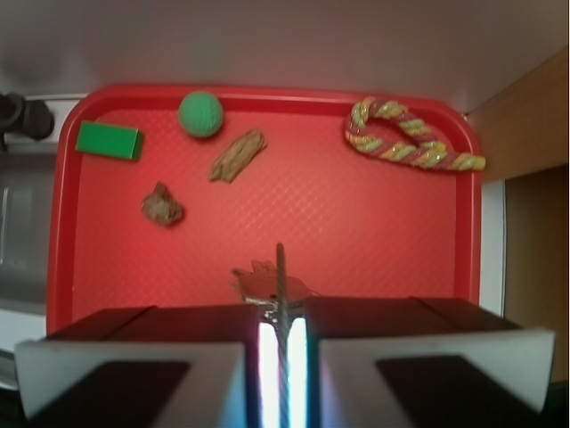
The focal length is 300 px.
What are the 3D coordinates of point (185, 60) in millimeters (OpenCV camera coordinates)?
(-72, -133, 241)

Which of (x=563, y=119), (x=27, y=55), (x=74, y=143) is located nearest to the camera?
(x=563, y=119)

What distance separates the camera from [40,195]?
0.29 m

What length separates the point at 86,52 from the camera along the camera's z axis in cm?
22.9

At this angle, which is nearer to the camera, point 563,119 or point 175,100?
point 563,119

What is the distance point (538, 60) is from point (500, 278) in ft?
0.68

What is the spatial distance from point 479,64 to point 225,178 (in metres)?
0.23

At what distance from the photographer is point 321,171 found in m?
0.29

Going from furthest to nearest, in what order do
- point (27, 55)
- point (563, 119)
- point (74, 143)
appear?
point (74, 143), point (27, 55), point (563, 119)

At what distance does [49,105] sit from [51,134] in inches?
1.32

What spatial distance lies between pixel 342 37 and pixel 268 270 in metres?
0.20

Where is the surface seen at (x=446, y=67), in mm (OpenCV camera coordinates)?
(141, -121, 224)

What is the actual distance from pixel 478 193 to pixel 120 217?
34.8 cm

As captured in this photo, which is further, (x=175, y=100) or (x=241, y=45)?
(x=175, y=100)

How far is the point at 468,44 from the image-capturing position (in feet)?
0.64

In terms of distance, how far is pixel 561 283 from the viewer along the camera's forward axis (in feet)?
0.72

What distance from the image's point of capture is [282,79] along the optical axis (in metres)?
0.27

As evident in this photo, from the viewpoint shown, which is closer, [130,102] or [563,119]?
[563,119]

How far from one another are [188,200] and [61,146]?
136 mm

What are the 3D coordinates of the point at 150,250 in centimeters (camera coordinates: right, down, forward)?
(-11.7, 3.1, 28.3)

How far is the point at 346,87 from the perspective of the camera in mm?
270

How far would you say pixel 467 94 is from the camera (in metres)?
0.26

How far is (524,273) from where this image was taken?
0.26 metres
